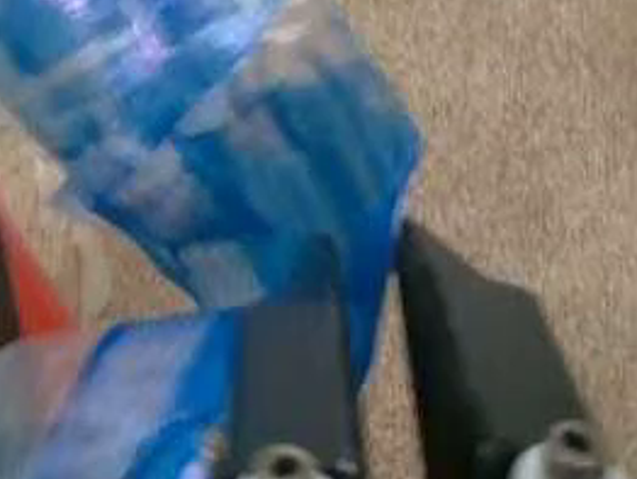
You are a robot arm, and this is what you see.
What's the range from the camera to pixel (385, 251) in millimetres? Pixel (385, 251) sits about 131mm away.
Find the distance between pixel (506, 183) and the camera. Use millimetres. 392mm from the camera.
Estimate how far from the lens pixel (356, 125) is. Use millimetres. 125mm, roughly.
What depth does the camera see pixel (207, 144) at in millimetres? 116mm, roughly.
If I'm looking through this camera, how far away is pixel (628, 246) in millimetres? I'd estimate 368mm.
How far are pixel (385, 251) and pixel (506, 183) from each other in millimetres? roughly 275mm
